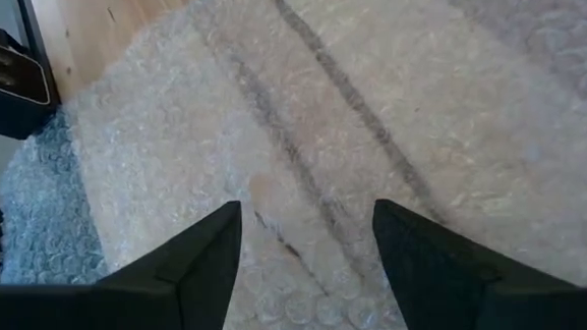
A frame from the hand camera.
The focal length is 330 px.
From the viewpoint of this photo, the point at (x=375, y=179) is 11.4 centimeters away.
From the viewpoint of this photo, the point at (x=527, y=253) is 9.3 centimeters away.
From the viewpoint of this photo, the point at (x=77, y=241) is 16.1 centimeters away.
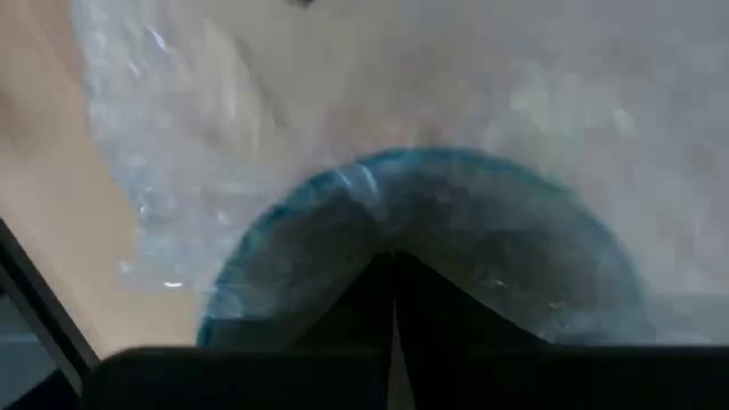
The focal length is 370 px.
From the viewpoint of this photo, the point at (x=21, y=139) is 15.5 centimeters away.
From the viewpoint of this photo, the point at (x=223, y=360) is 3.3 centimeters away.
From the viewpoint of this photo, the point at (x=55, y=207) is 15.6 centimeters away.
